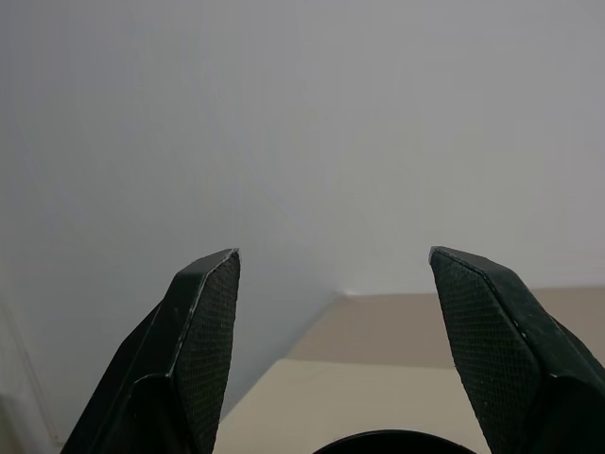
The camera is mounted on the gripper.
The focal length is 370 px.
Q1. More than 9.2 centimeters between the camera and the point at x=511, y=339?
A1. no

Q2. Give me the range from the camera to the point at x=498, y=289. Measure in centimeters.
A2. Estimated at 7.1 centimeters.

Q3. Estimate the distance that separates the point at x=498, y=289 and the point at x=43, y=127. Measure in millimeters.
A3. Just about 954 millimeters.

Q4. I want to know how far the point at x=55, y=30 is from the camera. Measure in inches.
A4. Close to 29.8 inches.

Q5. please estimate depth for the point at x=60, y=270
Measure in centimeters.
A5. Its depth is about 86.1 centimeters.

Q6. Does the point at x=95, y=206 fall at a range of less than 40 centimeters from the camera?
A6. no

